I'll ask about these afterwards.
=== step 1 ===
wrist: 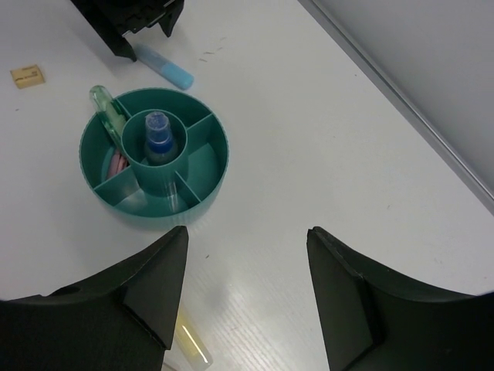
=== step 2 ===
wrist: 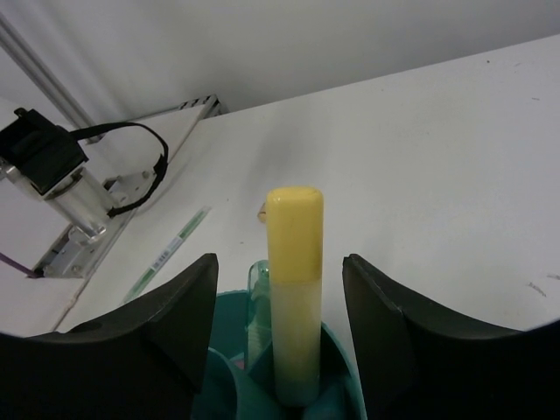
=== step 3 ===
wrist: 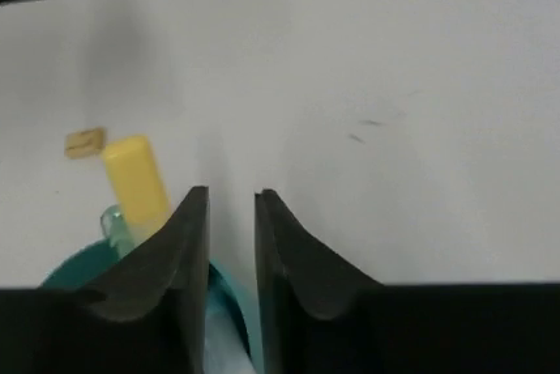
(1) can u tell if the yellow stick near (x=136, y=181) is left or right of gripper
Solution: Should be left.
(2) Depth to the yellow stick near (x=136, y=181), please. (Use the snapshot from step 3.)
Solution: Depth: 241 mm.
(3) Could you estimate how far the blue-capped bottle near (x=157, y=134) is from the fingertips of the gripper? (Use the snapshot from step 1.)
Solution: The blue-capped bottle near (x=157, y=134) is 146 mm away.
